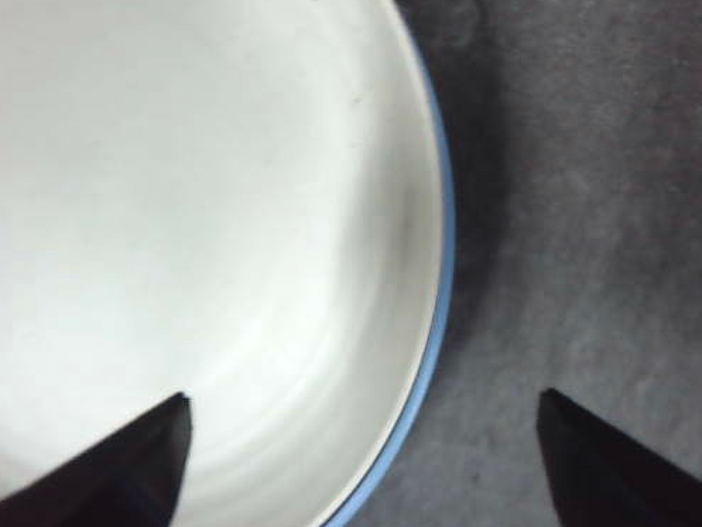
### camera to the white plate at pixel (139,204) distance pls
19.0 cm

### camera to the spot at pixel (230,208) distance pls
18.2 cm

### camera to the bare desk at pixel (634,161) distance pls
15.4 cm

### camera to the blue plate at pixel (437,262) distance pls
14.4 cm

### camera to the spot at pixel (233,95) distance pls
18.0 cm

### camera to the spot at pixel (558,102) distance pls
15.8 cm

